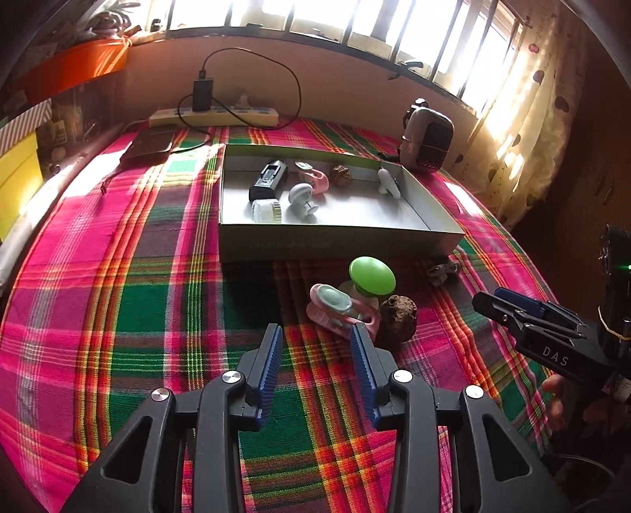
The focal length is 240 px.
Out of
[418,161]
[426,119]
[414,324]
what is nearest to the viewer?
[414,324]

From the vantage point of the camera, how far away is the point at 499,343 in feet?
0.595

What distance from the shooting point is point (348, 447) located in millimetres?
106

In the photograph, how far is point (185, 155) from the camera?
0.269m

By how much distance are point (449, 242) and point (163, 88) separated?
627 mm

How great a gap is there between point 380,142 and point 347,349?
1.790ft

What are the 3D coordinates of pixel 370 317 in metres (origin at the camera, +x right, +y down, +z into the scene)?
(0.034, 0.031, 0.146)

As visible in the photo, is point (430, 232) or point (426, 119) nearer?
point (430, 232)

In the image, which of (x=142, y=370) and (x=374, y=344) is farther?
(x=374, y=344)

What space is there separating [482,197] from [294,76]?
0.737 metres

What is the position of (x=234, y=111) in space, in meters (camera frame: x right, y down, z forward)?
(-0.157, -0.303, 0.379)

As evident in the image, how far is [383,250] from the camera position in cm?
20.7

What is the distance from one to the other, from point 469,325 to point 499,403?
8.0 cm

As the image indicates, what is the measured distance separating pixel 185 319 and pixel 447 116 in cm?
84.2

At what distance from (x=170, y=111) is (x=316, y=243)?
1.454ft

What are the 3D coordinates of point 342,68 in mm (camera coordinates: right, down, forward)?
(64, -479, 436)

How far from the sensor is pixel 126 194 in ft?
0.639

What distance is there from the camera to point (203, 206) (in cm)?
20.6

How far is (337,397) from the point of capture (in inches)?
4.94

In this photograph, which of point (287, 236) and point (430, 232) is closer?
point (287, 236)

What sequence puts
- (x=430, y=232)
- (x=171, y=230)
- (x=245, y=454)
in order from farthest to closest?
(x=430, y=232) → (x=171, y=230) → (x=245, y=454)

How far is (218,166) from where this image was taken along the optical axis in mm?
259

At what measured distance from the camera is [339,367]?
139 mm
